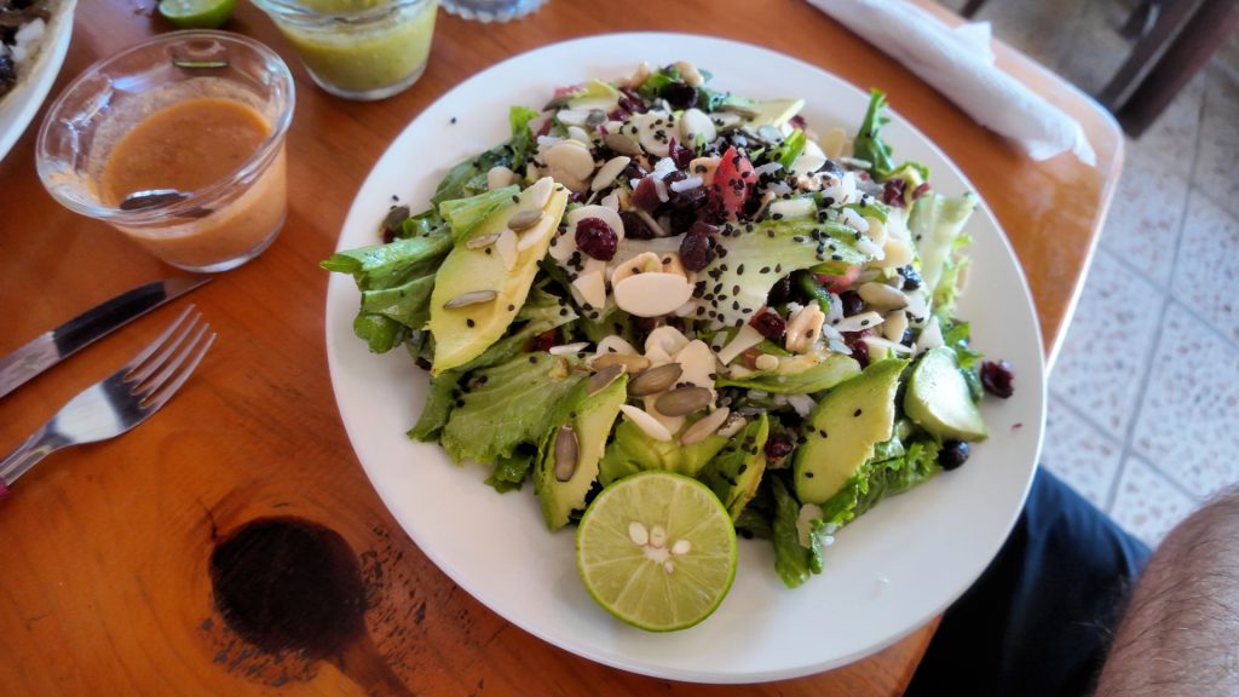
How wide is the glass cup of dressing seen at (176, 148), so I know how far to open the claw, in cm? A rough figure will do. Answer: 9 cm.
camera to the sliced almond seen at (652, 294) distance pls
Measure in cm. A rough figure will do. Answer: 31 cm.
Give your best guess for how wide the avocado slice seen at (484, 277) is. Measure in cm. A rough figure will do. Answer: 3 cm.
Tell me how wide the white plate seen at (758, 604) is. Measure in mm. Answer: 234 mm.
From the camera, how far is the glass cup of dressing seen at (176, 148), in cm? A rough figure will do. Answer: 36 cm.
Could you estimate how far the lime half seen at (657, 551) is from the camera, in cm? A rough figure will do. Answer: 28 cm.
